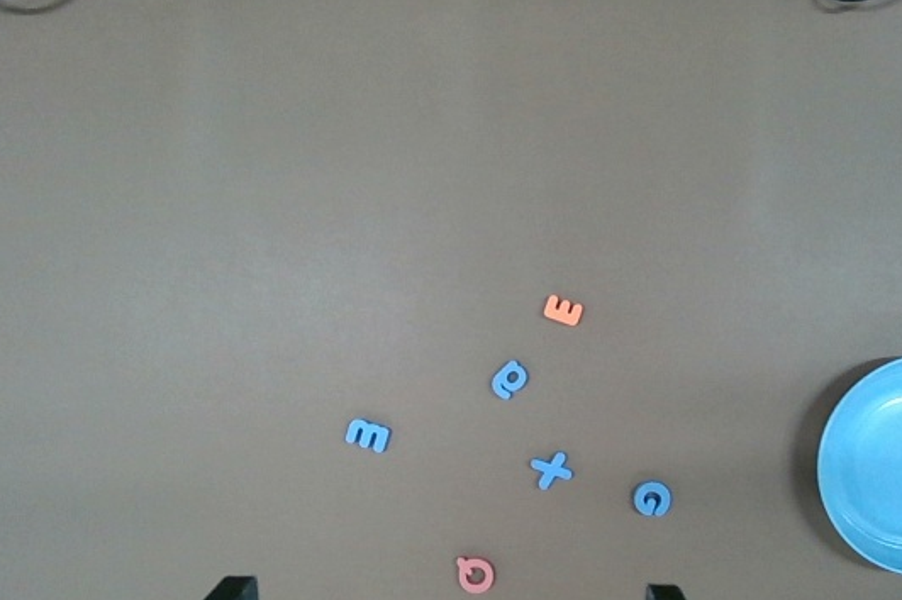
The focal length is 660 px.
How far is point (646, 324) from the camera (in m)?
0.604
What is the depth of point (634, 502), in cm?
60.8
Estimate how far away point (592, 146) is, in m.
0.600
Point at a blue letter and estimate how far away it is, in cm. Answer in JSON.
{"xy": [365, 434], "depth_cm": 61.2}
